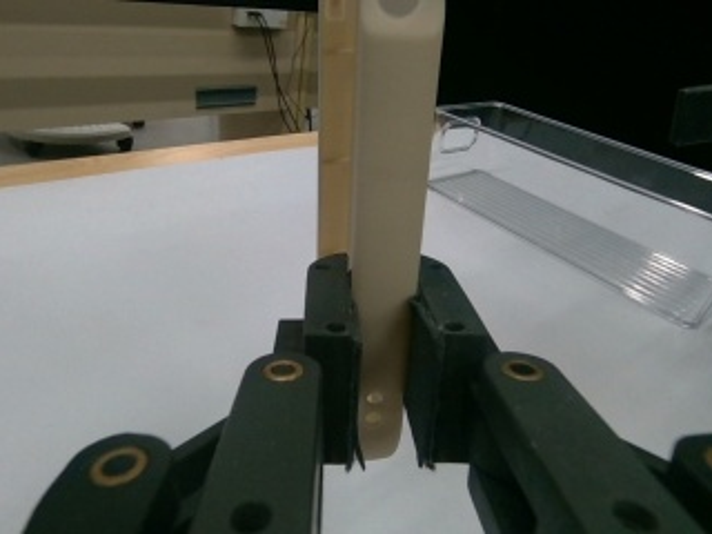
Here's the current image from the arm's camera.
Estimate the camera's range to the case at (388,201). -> 82 mm
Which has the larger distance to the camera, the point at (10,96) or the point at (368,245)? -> The point at (10,96)
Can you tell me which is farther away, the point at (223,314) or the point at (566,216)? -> The point at (566,216)
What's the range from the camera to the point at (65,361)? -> 219 mm
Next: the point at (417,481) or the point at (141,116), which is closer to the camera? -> The point at (417,481)
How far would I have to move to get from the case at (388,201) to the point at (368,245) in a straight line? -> 9 mm
